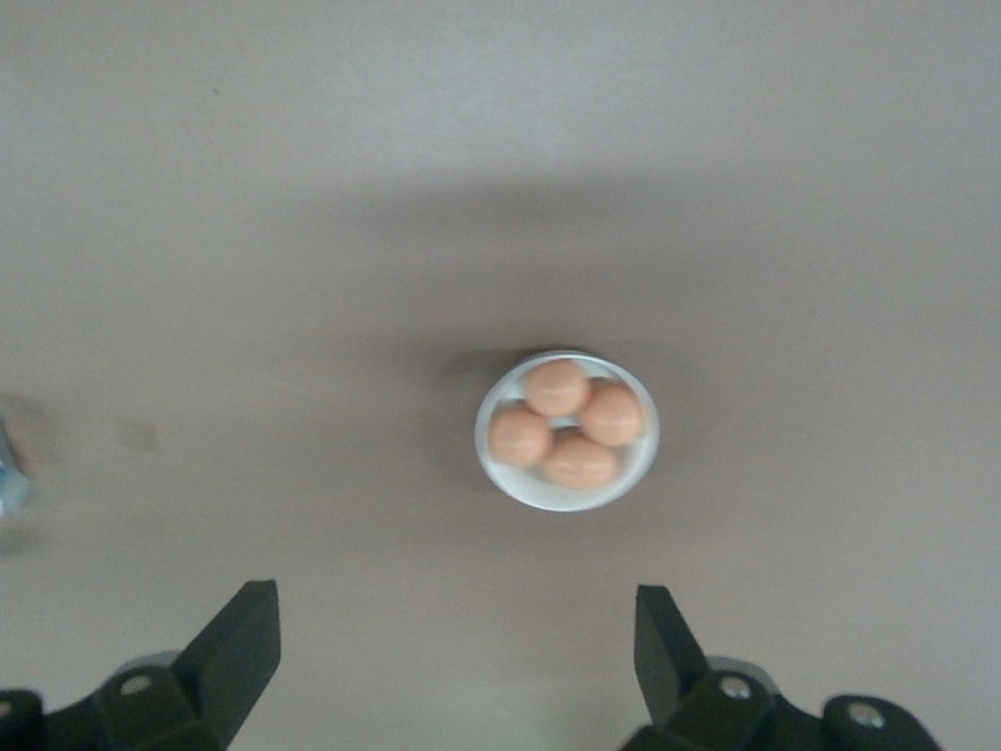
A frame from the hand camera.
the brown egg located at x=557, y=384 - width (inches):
1.7
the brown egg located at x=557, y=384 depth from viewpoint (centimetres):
39.5
